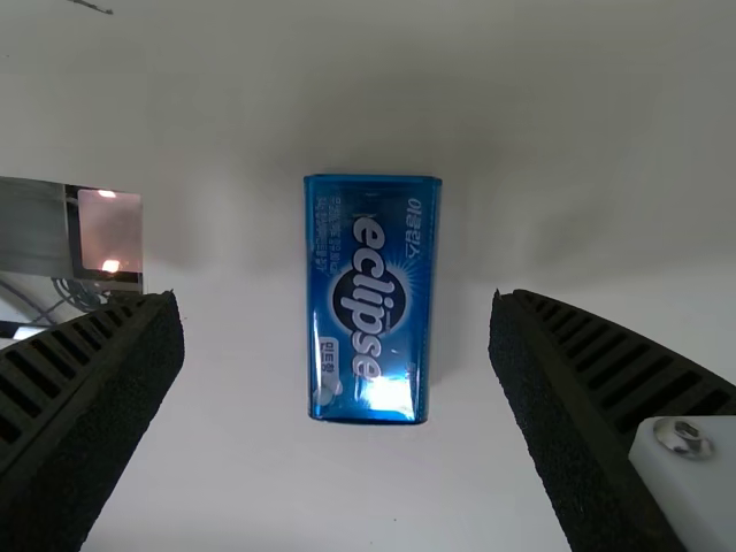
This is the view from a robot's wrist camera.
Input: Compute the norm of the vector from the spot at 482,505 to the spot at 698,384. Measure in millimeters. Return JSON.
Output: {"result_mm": 131}
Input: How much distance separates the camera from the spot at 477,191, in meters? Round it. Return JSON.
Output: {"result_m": 0.15}
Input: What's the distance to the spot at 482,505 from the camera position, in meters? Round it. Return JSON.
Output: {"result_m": 0.18}
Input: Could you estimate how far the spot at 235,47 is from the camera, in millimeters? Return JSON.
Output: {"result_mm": 143}
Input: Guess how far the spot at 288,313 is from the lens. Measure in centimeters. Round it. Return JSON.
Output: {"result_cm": 16}
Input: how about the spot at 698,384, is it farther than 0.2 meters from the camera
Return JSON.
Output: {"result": false}
